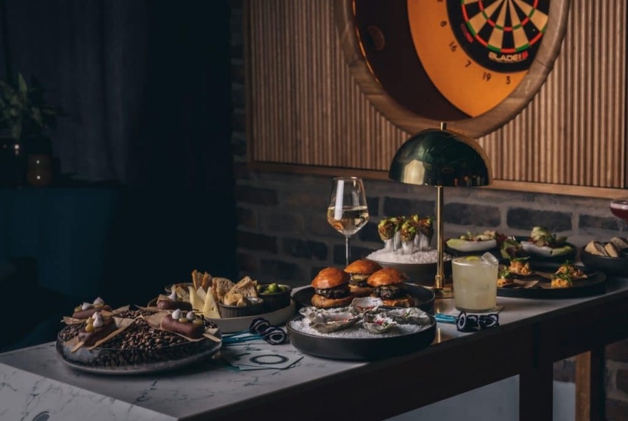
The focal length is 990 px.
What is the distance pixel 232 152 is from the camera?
12.8 feet

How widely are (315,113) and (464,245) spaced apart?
1.09 meters

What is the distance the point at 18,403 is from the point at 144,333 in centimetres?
25

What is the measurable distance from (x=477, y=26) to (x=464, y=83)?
191 millimetres

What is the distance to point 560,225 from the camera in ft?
9.47

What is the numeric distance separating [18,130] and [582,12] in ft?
6.99

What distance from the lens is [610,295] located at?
2.34m

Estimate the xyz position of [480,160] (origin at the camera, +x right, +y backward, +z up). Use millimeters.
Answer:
(373, -2215, 111)

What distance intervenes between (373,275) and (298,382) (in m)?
0.53

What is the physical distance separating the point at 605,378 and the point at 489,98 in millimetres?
934

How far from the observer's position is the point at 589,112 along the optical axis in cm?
277

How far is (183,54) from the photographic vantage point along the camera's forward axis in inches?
149

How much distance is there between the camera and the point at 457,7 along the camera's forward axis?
3.18 m

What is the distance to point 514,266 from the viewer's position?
2.45 m

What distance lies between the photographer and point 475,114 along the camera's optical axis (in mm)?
3176

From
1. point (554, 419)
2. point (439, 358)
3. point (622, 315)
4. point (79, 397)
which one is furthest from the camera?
point (554, 419)

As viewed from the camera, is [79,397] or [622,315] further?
[622,315]

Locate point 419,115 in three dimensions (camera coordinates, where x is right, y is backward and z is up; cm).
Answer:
(34, -318, 30)

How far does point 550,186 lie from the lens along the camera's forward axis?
288 centimetres

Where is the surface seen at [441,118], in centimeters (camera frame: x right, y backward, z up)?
(41, -320, 30)

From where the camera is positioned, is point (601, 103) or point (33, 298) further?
point (33, 298)

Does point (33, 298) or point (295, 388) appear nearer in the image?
point (295, 388)

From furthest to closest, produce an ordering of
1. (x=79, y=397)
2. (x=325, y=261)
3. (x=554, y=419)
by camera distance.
1. (x=325, y=261)
2. (x=554, y=419)
3. (x=79, y=397)
